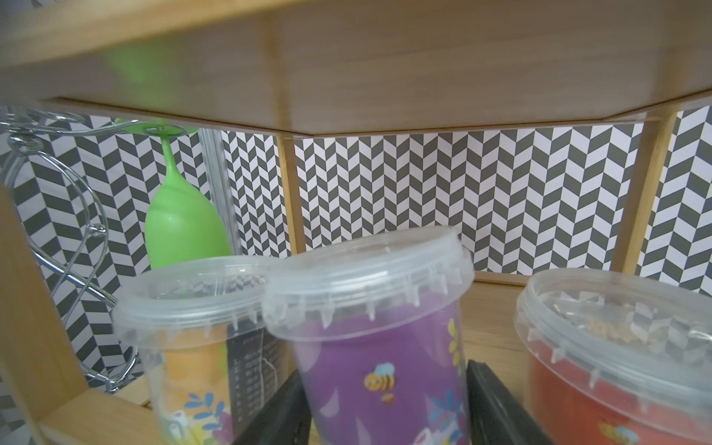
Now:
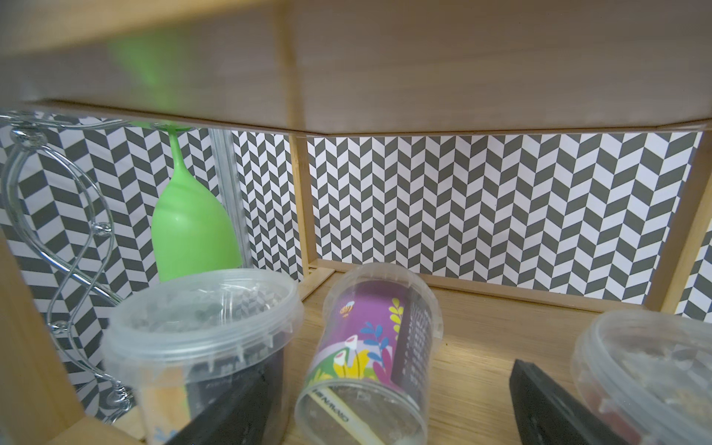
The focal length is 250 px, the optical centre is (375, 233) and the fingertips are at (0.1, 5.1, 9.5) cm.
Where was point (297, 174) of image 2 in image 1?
[285, 176]
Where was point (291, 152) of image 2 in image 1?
[279, 155]
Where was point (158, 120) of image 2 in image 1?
[153, 121]
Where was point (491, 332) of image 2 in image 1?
[466, 309]
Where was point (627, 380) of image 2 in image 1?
[551, 314]
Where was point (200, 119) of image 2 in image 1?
[192, 118]
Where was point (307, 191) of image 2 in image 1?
[295, 193]
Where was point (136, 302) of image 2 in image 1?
[139, 283]
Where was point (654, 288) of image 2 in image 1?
[613, 264]
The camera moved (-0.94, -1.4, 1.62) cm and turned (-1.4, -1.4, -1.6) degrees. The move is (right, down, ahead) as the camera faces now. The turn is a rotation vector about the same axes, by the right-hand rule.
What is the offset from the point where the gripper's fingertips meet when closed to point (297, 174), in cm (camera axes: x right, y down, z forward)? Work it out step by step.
Match in image 1: (285, 176)
Lens distortion: small
Without the rotation = (285, 176) rotated by (1.4, 1.4, 1.6) degrees = (293, 168)
Parallax in y = 168 - 174 = -6 px, too small to triangulate
Estimated depth: about 26.0 cm
Right of the camera: about -8.1 cm
Down from the camera: about -5.8 cm
Offset = (right, down, depth) - fingertips = (-8.1, -5.8, 26.0) - (0.1, 5.1, 9.5) = (-8.2, -10.9, 16.5) cm
Would closing now pinch that exact spot? no
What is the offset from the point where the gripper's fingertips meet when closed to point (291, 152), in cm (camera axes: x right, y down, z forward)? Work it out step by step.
Match in image 1: (279, 155)
Lens distortion: small
Without the rotation = (279, 155) rotated by (1.4, 1.4, 1.6) degrees = (287, 146)
Parallax in y = 146 - 152 = -6 px, too small to triangulate
Estimated depth: about 25.6 cm
Right of the camera: about -8.7 cm
Down from the camera: about -7.8 cm
Offset = (right, down, depth) - fingertips = (-8.7, -7.8, 25.6) - (0.1, 5.1, 9.5) = (-8.8, -12.9, 16.1) cm
Would closing now pinch that exact spot? no
